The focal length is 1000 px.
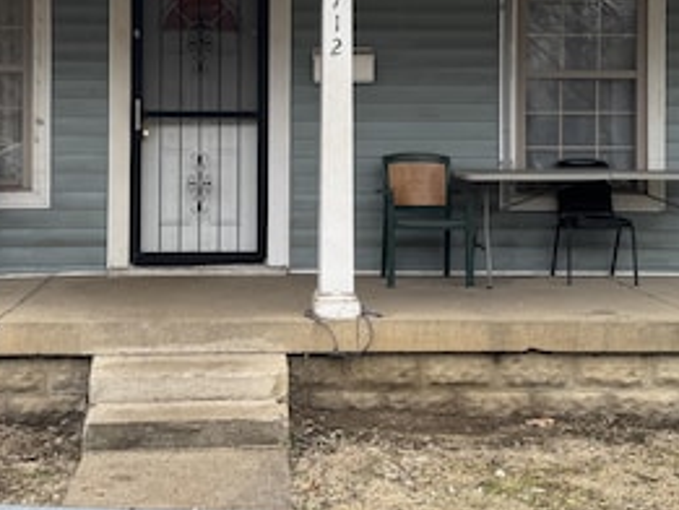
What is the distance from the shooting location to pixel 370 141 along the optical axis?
640cm

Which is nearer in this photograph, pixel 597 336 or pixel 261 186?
pixel 597 336

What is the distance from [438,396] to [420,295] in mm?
764

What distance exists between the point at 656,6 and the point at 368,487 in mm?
3895

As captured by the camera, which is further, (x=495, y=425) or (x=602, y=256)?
(x=602, y=256)

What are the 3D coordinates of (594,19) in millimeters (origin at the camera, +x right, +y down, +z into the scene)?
(1688, -1557, 6515)

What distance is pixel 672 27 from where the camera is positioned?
648cm

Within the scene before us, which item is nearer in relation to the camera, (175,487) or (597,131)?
(175,487)

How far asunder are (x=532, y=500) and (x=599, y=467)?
588 mm

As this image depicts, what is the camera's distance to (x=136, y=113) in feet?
20.6

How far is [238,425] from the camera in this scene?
4334 millimetres

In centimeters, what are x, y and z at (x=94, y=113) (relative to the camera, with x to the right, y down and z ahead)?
(-155, -90, 623)

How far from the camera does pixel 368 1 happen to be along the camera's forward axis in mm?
6276

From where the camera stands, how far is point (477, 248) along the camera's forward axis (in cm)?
656

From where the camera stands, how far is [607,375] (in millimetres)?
5191

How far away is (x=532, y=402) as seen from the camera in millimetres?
5167

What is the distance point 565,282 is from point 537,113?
3.71ft

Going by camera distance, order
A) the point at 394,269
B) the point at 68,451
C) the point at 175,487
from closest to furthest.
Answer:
the point at 175,487, the point at 68,451, the point at 394,269

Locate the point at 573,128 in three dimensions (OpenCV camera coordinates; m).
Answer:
(1.55, -0.84, 6.60)

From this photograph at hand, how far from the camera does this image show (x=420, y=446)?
15.5ft

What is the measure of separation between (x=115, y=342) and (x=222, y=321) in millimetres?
519

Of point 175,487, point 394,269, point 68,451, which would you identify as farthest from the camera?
point 394,269

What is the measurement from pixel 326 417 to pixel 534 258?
2.21 metres
